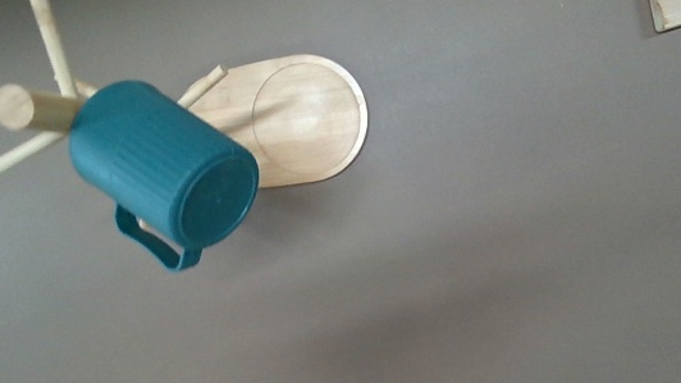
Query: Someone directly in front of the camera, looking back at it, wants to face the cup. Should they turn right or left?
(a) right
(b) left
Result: (a) right
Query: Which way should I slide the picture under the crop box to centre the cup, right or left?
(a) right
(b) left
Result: (a) right
